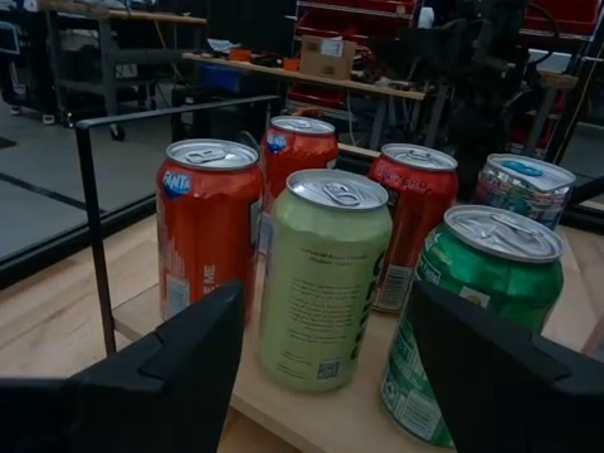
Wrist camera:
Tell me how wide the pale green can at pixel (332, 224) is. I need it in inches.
It's about 2.3 in across.
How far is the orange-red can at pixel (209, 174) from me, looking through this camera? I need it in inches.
Somewhere near 8.9 in.
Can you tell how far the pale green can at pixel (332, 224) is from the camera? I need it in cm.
It's roughly 19.7 cm from the lens.
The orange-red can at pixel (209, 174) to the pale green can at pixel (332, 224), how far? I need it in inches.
Somewhere around 3.0 in.
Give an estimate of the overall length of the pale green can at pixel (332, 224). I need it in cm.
I make the pale green can at pixel (332, 224) about 13.1 cm.
